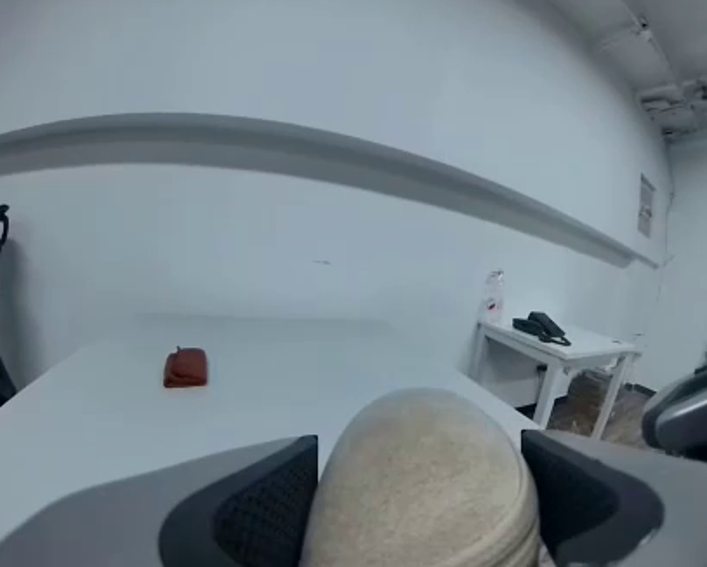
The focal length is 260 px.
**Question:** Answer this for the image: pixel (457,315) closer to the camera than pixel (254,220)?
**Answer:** no

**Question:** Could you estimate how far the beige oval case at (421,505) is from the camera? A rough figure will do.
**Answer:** The depth is 5 cm.

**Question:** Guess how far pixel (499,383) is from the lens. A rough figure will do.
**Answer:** Around 138 cm.

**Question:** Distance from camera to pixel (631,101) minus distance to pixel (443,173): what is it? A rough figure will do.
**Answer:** 17 cm.

